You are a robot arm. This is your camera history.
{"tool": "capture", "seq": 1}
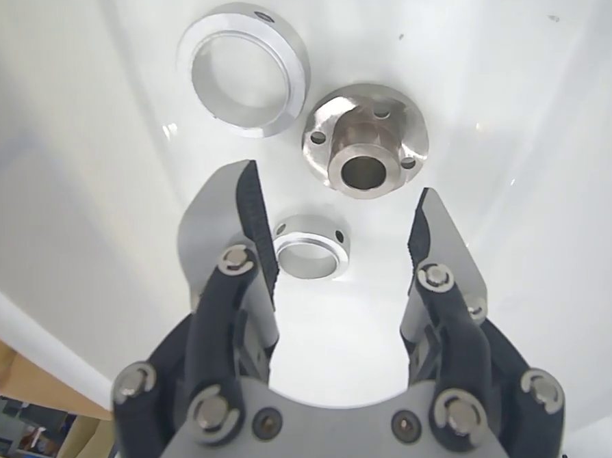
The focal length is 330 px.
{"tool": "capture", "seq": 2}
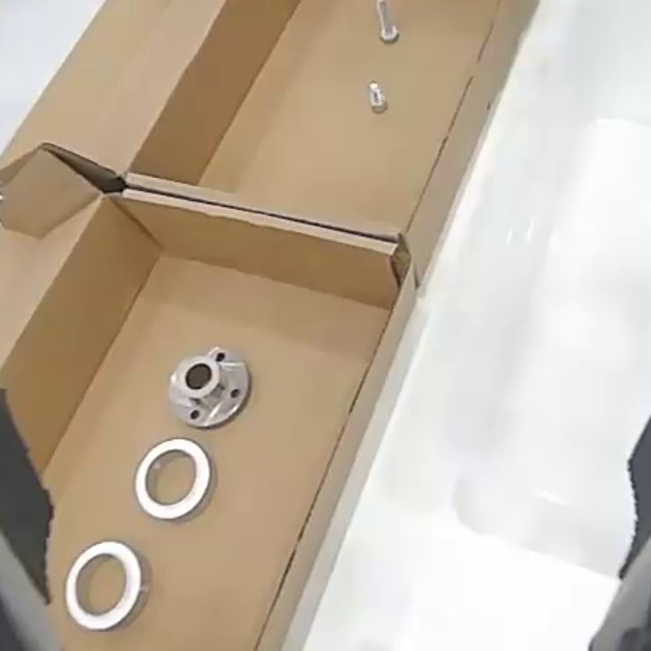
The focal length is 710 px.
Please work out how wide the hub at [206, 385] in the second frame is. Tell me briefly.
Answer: Roughly 56 mm.
